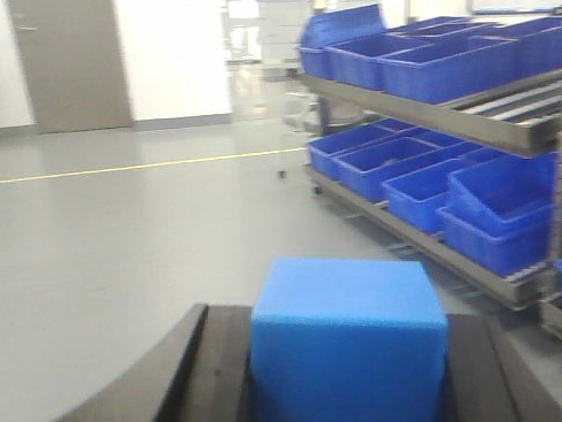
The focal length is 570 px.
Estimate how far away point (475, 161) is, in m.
2.519
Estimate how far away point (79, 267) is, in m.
2.596
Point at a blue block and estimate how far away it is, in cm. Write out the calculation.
Pixel: (348, 334)
Edge pixels: (252, 370), (442, 376)
Span in the image = √((442 − 252)² + (376 − 370)²) = 190 px
True span ≈ 3.2 cm
Depth = focal length × true span / span in the image = 570 × 3.2 / 190 = 9.6 cm
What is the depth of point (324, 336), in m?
0.095
